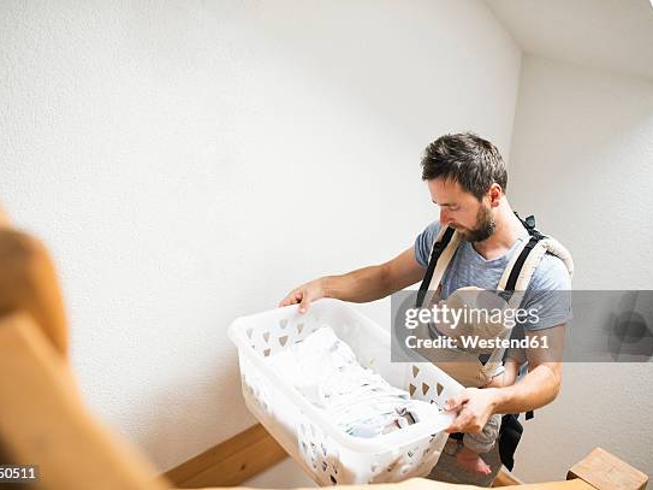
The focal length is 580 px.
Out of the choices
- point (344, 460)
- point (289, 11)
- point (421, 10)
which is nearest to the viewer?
point (344, 460)

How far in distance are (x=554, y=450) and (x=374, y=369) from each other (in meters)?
1.01

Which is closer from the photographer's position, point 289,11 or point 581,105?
point 289,11

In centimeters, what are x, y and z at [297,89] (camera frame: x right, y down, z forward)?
(-7, -39, 144)

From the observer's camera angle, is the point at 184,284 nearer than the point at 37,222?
No

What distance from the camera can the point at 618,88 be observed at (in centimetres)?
177

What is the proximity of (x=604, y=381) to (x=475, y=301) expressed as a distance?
32.8 inches

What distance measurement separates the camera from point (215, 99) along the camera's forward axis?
129 cm

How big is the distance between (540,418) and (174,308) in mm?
1431

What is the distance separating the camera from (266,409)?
1.26 metres

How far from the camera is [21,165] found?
1.05m

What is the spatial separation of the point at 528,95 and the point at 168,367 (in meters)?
1.53

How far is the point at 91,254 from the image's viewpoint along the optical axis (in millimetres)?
1189

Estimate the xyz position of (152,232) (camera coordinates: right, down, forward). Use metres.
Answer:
(-0.38, -0.03, 1.27)

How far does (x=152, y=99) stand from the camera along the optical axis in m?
1.18

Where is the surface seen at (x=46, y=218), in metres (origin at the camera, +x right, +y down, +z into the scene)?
(-0.54, -0.05, 1.10)

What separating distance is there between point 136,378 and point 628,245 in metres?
1.50

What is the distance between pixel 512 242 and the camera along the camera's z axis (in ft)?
4.41

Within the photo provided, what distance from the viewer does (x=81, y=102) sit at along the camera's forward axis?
3.59 ft

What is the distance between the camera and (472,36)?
1817 millimetres

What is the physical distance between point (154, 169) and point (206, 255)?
0.84 ft

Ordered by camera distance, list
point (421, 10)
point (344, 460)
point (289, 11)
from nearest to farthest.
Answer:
point (344, 460)
point (289, 11)
point (421, 10)

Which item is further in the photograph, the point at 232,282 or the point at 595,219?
the point at 595,219
